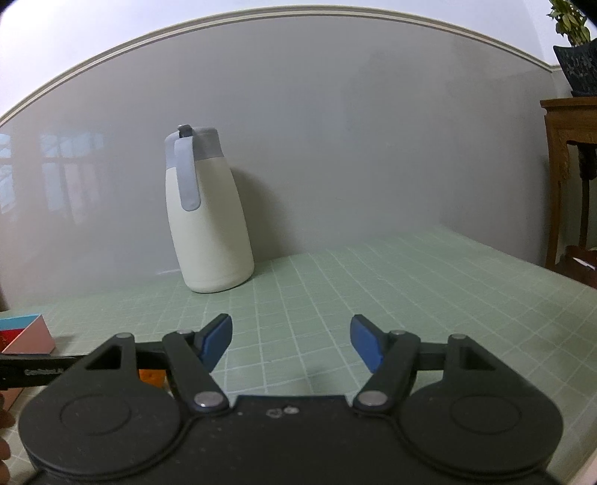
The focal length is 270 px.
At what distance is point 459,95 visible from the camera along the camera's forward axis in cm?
53.2

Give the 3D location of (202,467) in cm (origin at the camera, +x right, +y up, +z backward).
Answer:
(-1.6, -3.7, -3.6)

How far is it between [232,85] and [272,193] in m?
0.24

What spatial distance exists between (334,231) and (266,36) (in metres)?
0.45

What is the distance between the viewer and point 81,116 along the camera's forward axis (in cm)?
43.6

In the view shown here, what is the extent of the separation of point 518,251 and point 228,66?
96.5cm

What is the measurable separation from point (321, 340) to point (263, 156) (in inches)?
15.07

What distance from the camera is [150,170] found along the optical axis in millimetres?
498

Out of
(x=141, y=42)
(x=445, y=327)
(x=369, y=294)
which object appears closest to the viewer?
(x=445, y=327)

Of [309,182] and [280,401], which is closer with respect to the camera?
[280,401]

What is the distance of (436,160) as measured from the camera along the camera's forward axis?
0.57m

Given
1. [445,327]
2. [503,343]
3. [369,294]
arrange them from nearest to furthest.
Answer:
[503,343] → [445,327] → [369,294]

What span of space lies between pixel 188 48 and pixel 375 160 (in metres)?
0.48

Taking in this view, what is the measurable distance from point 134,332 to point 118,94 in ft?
1.62

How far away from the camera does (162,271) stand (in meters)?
0.55

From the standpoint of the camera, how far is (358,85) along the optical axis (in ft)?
1.66

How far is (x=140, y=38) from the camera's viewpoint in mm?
410

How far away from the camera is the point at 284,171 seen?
534 millimetres

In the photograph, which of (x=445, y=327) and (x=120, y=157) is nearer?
(x=445, y=327)

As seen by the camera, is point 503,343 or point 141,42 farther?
point 141,42

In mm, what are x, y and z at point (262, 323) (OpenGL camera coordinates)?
(-37, -85, -332)

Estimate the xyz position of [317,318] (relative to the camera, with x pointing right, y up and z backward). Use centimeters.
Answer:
(3.0, -7.6, -32.2)

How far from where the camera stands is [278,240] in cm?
56.8
